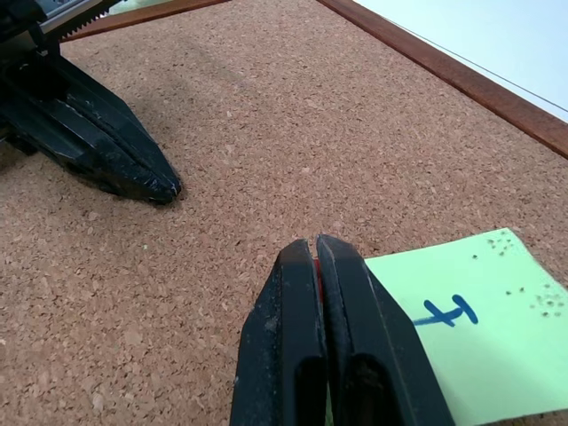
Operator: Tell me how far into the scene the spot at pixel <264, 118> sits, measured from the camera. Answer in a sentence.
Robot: The depth of the spot at pixel <264, 118> is 0.166 m.
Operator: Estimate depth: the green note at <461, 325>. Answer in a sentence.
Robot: Measured from the camera, the green note at <461, 325> is 0.098 m away.
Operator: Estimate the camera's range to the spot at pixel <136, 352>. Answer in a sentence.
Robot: The spot at pixel <136, 352> appears at a camera distance of 0.101 m.
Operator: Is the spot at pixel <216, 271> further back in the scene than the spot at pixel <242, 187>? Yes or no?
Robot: no
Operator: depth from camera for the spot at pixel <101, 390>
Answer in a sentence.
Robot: Looking through the camera, the spot at pixel <101, 390> is about 0.095 m away.
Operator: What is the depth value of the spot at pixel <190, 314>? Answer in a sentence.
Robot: Seen from the camera, the spot at pixel <190, 314> lies at a depth of 0.108 m.
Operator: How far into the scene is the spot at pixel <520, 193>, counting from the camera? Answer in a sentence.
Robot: The camera is separated from the spot at pixel <520, 193> by 0.132 m.
